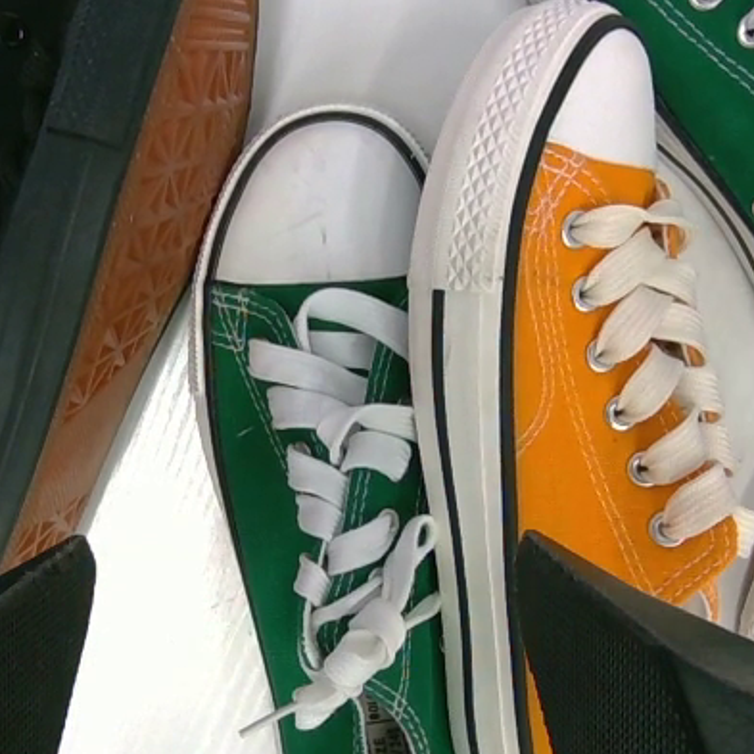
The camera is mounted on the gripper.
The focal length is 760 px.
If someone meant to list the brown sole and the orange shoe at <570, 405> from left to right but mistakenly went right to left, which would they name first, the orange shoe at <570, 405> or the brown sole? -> the orange shoe
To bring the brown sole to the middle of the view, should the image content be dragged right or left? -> right
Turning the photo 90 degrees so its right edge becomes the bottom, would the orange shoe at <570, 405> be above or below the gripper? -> below
